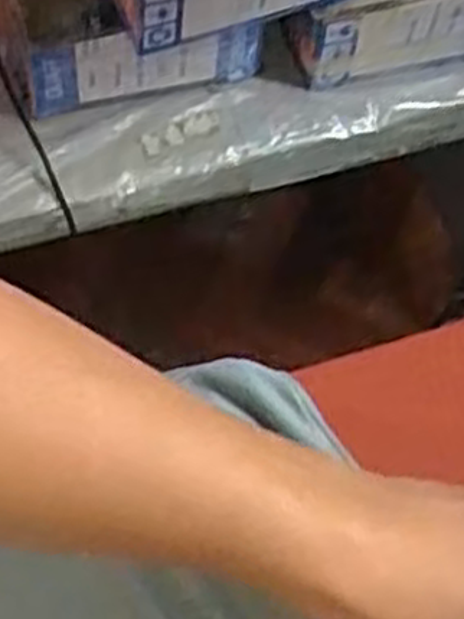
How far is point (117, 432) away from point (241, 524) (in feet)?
0.160

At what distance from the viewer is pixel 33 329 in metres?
0.327

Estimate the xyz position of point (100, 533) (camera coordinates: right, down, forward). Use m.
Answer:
(-0.041, 0.068, 0.331)

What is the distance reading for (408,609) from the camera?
349mm

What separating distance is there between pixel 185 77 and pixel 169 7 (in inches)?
4.41

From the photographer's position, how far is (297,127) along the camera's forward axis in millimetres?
694

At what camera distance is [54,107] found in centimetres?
67.4

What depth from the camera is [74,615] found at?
0.420 metres

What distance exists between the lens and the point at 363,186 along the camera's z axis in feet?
4.925

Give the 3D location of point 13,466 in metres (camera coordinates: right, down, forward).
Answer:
(-0.065, 0.046, 0.317)

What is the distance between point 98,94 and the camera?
674mm

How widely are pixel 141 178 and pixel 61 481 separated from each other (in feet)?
1.230

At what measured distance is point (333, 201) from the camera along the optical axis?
1514mm

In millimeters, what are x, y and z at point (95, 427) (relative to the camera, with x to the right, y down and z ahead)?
(-42, 36, 323)

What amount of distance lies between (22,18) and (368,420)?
38.1 centimetres

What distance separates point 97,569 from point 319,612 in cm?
10.9

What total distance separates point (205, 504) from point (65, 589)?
0.116 meters

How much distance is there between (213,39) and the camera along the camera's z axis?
66.5 cm
